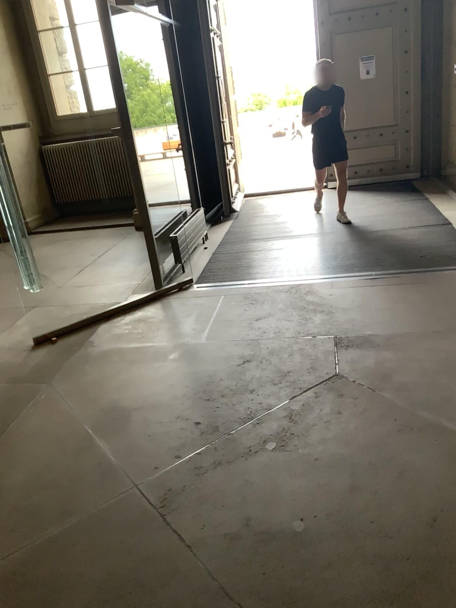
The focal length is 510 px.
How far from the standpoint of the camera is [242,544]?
1.86 metres

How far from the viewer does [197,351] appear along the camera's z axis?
3340mm

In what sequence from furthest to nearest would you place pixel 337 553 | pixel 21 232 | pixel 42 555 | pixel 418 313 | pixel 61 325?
pixel 61 325, pixel 21 232, pixel 418 313, pixel 42 555, pixel 337 553

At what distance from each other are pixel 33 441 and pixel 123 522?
2.80 ft

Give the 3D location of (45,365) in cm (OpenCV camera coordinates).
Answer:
(-124, 43, 343)

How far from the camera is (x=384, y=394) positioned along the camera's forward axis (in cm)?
262

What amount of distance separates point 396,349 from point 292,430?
952 millimetres

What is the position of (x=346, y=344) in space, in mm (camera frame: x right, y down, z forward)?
(730, 261, 3152)

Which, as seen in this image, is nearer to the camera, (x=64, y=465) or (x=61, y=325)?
(x=64, y=465)

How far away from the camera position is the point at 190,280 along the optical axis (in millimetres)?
4660

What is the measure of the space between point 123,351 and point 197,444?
124 centimetres

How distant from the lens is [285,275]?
4.47m

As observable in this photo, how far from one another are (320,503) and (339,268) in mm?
2766

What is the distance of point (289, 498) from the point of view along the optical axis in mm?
2037

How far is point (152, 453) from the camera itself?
2.41 m

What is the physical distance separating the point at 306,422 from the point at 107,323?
80.7 inches

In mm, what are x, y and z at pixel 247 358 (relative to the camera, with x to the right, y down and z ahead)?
(112, 350, 3158)

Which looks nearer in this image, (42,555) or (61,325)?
(42,555)

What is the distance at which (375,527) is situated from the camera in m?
1.85

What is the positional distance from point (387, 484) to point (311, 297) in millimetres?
2048

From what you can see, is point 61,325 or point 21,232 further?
point 61,325

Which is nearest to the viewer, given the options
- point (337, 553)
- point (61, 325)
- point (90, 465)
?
point (337, 553)

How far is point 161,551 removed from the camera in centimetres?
188
